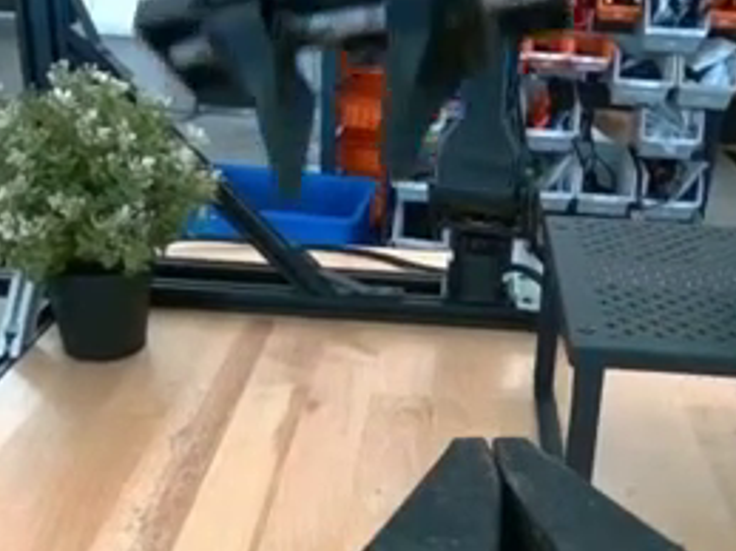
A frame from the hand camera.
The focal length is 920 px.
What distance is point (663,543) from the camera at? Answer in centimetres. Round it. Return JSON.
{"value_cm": 7}

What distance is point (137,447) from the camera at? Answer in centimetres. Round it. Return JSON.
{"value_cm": 61}

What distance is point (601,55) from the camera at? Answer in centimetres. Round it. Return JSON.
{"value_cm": 236}

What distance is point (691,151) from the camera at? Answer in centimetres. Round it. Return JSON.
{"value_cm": 232}

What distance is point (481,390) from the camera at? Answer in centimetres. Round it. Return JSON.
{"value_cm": 69}

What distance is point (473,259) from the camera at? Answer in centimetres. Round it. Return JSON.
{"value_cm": 79}

